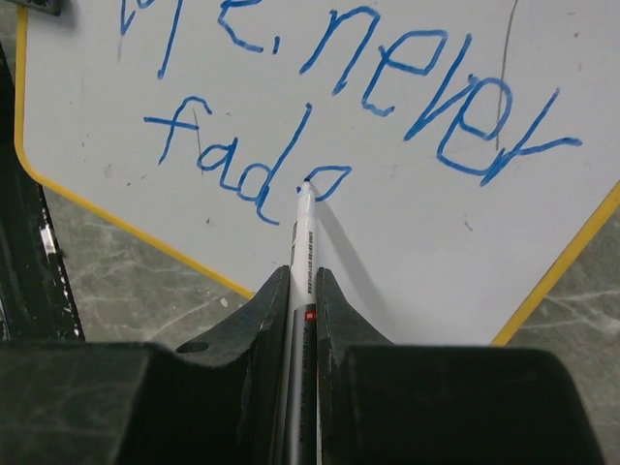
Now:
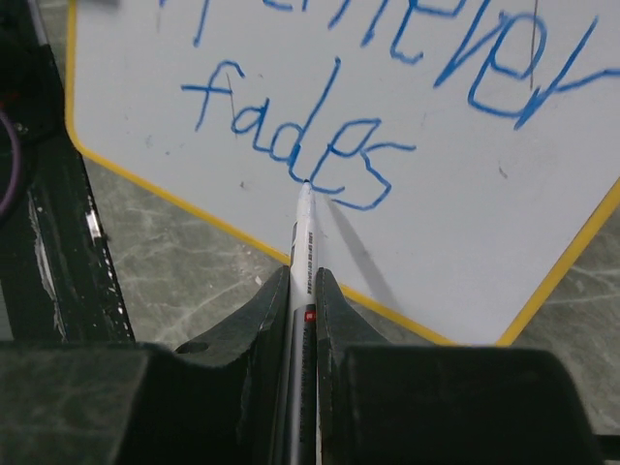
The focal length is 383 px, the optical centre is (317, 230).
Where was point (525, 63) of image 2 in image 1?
[492, 125]
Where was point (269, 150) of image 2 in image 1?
[237, 189]
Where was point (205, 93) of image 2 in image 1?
[170, 127]
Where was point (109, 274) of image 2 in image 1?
[65, 293]
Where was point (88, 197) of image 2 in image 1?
[42, 209]
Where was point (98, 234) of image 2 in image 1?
[53, 250]
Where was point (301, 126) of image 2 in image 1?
[270, 167]
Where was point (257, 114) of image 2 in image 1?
[224, 152]
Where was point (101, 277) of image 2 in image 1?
[55, 296]
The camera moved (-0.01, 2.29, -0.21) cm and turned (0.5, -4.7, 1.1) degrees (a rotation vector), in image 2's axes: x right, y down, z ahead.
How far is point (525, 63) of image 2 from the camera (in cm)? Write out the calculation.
Same point in image 1: (492, 125)
Lens distortion: small
With the camera's turn undone = (492, 125) rotated by (-0.5, 4.7, -1.1) degrees = (529, 120)
Shift in y = 120 - 63 = 57 px
Pixels from centre = 120 - 230 = -110 px
Depth = (focal length * move down - pixels from centre * move ahead) / shift = (383 * 2.29 - (-110) * (-0.21)) / 57 = (877.07 - 23.1) / 57 = 853.97 / 57 = 15.0 cm
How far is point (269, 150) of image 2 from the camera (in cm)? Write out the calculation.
Same point in image 1: (237, 189)
Lens distortion: small
With the camera's turn undone = (237, 189) rotated by (-0.5, 4.7, -1.1) degrees = (269, 194)
Shift in y = 194 - 150 = 44 px
Pixels from centre = 194 - 230 = -36 px
Depth = (focal length * move down - pixels from centre * move ahead) / shift = (383 * 2.29 - (-36) * (-0.21)) / 44 = (877.07 - 7.56) / 44 = 869.51 / 44 = 19.8 cm
